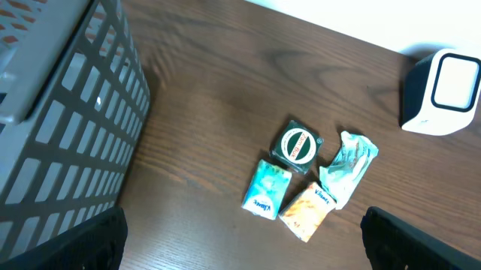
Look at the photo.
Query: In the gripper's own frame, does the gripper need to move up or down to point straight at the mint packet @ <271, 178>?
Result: down
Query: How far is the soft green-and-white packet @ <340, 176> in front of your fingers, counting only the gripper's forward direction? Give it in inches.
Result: 9.0 inches
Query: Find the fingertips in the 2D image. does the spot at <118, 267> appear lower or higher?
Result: lower
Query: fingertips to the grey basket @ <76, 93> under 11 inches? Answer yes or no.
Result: yes
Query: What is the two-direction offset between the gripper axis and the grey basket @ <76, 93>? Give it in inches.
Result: left 4.4 inches / up 1.0 inches
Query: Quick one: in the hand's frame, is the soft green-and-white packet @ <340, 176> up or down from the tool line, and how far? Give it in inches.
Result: down 5.6 inches
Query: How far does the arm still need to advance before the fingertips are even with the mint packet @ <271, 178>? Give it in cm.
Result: 22.2 centimetres
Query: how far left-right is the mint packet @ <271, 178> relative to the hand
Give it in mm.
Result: right 43 millimetres
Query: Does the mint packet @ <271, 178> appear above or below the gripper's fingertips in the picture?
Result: above
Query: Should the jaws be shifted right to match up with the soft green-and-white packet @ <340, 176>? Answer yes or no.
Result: yes
